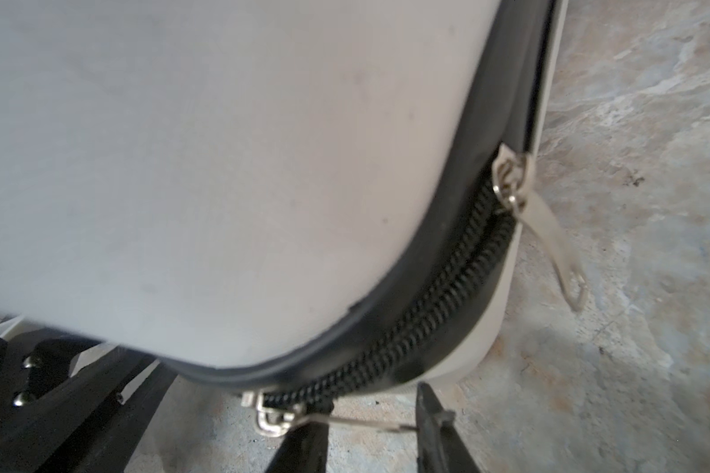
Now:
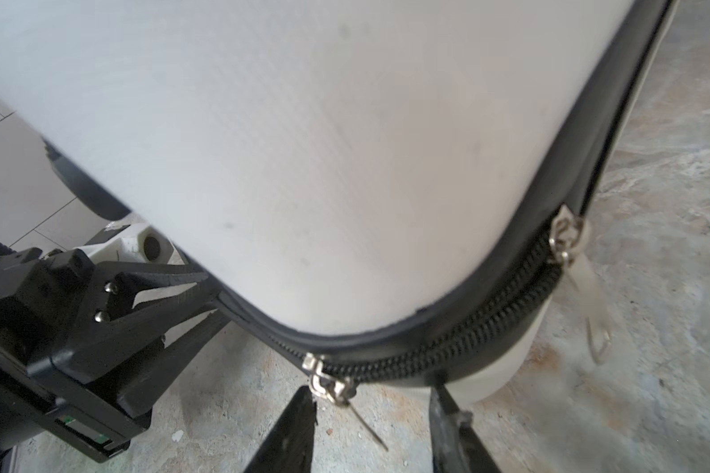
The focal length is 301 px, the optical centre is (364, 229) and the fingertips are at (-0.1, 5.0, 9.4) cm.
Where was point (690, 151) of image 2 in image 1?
[606, 100]
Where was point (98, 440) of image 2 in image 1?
out of view
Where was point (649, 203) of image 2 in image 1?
[573, 162]
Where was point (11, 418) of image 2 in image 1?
out of view
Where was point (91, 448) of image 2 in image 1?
out of view
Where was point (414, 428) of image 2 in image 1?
[371, 449]
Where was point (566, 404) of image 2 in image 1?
[514, 392]
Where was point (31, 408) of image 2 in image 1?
out of view
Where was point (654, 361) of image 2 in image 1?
[593, 329]
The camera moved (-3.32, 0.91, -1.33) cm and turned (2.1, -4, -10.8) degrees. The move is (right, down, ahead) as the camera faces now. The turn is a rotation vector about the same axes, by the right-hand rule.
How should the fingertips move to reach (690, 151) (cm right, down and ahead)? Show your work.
Match in image 1: (606, 100)
Lens distortion: small
With the camera's turn undone = (606, 100) rotated by (-2.1, 4, 10.8) degrees = (660, 157)
Disparity in x = 660 - 690 = -30 px
Pixels from centre = 660 - 364 = 296 px
Depth = (focal length * move right - pixels from centre * move ahead) / disparity = (301 * (-3.32) - 296 * (-1.33)) / (-30) = (-999.32 - (-393.68)) / (-30) = -605.64 / (-30) = 20.2 cm
Right of the camera ≈ 22.0 cm
Down from the camera ≈ -5.0 cm
From the fingertips = (right, down, depth) - fingertips = (22.0, -5.0, 20.2) - (-0.1, 5.0, 9.4) = (22.1, -10.0, 10.8) cm
Between the fingers? no
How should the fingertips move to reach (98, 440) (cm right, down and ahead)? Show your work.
Match in image 1: out of view, so can't triangulate
Estimated depth ≈ 17.3 cm
Right of the camera ≈ -15.4 cm
Down from the camera ≈ 11.4 cm
From the fingertips = (right, down, depth) - fingertips = (-15.4, 11.4, 17.3) - (-0.1, 5.0, 9.4) = (-15.3, 6.4, 7.9) cm
Between the fingers? no
